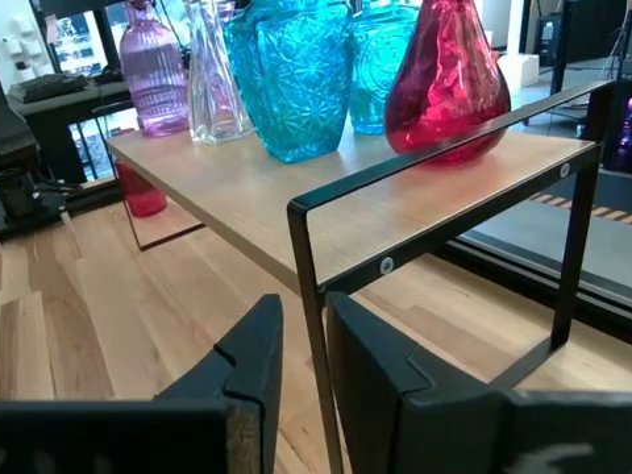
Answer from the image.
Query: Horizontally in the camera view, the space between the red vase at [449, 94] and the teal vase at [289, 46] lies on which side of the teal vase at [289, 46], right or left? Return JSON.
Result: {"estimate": "right"}
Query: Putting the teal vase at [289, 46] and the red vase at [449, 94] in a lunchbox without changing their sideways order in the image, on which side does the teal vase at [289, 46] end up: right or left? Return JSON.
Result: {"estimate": "left"}
